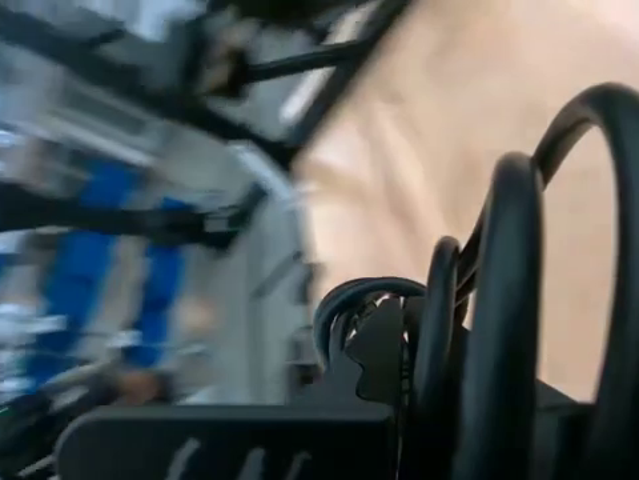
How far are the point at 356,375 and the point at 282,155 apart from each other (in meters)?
0.687

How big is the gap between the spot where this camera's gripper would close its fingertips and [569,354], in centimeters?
21.6

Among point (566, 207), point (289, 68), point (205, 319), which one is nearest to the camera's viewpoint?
point (566, 207)

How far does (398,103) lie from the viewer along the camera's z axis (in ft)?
1.697

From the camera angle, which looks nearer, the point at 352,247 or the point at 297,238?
the point at 352,247

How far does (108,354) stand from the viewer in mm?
2753

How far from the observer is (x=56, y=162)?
3.777 metres

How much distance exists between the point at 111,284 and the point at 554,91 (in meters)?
3.143

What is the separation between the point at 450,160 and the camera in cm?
41.0

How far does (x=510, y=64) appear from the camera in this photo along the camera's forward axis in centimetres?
38.1

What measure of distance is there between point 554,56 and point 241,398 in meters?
2.252

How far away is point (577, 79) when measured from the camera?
0.316 metres

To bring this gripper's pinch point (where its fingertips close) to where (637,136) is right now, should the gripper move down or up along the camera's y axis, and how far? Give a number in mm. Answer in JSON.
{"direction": "up", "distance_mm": 32}

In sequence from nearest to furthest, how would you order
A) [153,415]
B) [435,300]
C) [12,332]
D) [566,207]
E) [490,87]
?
1. [153,415]
2. [435,300]
3. [566,207]
4. [490,87]
5. [12,332]

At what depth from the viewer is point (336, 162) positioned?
1.996 feet

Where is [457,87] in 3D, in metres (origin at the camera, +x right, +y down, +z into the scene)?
(0.143, -0.158, 0.435)

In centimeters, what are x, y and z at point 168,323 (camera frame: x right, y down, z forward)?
(-103.1, 57.4, 305.5)

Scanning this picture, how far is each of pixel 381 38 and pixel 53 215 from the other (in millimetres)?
587

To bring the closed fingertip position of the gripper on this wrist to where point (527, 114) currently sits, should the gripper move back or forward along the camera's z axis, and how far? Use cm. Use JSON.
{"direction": "forward", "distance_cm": 24.0}

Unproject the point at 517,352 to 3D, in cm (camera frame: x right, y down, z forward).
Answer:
(2.2, 1.3, 4.6)

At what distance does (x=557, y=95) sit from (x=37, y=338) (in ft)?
9.700

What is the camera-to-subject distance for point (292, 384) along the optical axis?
44.4 cm

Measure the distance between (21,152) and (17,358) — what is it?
1.929m

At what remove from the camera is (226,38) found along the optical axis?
0.213 m

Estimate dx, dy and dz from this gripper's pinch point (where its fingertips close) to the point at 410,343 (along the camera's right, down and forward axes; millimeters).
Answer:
(-2, 1, -24)

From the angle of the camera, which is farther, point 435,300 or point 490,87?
point 490,87

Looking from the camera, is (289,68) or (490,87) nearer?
(490,87)
